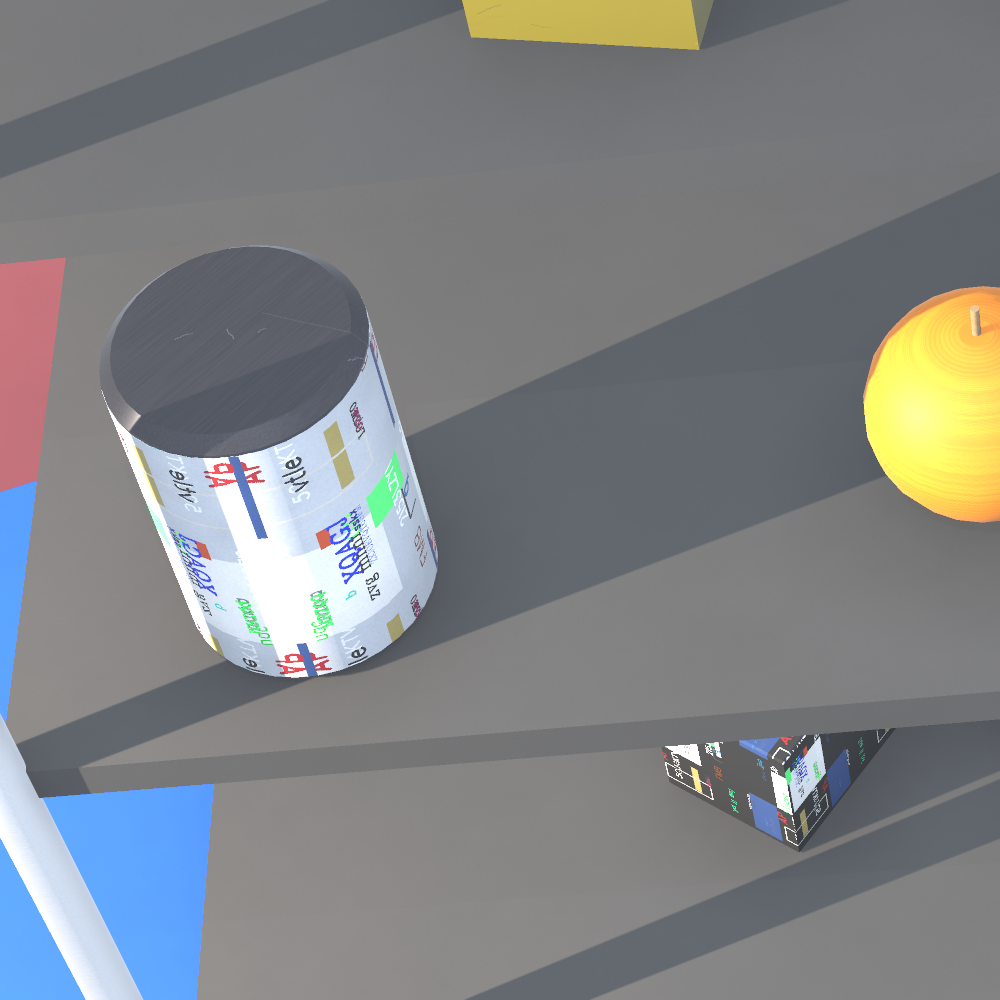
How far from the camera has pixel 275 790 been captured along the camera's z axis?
120.2 centimetres

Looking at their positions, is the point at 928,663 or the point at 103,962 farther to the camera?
the point at 103,962

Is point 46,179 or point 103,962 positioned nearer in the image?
point 46,179

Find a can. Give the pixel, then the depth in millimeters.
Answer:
(272, 459), 871 millimeters

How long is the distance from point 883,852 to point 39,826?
12.70 inches

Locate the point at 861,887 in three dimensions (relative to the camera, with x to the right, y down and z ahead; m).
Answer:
(0.124, 0.132, 1.136)

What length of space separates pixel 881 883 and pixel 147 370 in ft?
1.230

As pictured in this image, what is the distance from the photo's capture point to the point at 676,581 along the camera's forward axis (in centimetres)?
95.1

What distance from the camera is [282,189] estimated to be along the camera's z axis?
759mm

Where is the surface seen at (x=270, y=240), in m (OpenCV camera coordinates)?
(-0.073, -0.083, 1.062)

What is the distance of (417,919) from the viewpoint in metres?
1.158

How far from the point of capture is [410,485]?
3.050 feet

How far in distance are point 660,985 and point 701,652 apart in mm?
227

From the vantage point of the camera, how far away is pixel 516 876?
116.2 centimetres

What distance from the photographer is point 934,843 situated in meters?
1.142

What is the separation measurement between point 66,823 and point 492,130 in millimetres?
534

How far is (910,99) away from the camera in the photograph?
74.4cm

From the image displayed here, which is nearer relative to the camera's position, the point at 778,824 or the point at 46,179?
the point at 46,179
